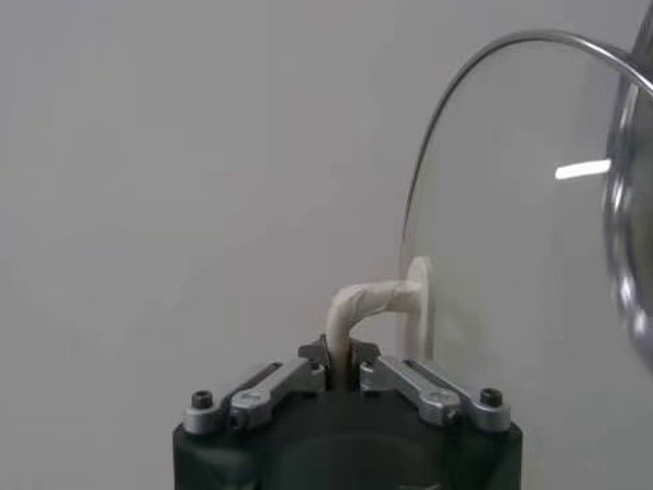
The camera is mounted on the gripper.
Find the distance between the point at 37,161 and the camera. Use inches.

24.4

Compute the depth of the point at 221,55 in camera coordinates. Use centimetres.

60.3

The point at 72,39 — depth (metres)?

0.620

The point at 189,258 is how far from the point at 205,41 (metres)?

0.304

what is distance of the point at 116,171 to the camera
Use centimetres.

61.7

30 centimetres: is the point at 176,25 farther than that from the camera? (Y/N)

Y

